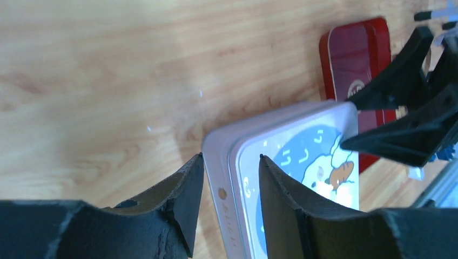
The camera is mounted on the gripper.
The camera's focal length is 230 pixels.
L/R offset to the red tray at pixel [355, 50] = right: 8 inches
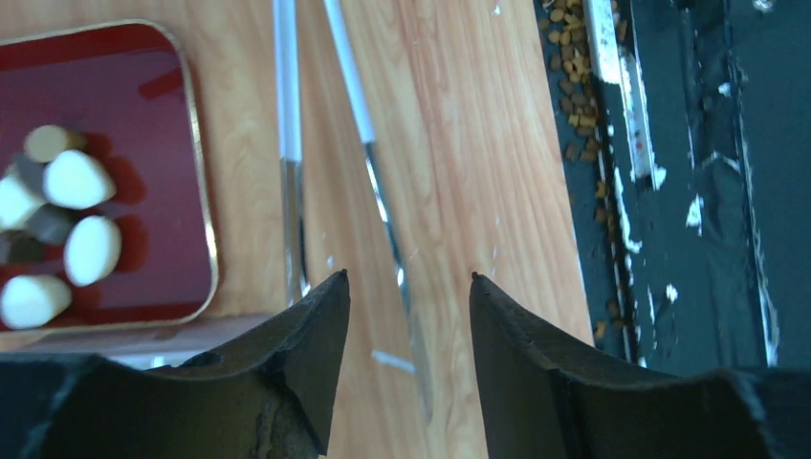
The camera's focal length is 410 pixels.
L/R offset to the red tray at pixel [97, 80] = left: 7 inches
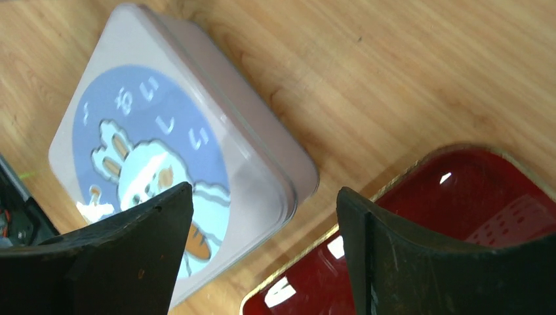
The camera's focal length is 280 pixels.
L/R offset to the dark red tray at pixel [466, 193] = right: 5 inches
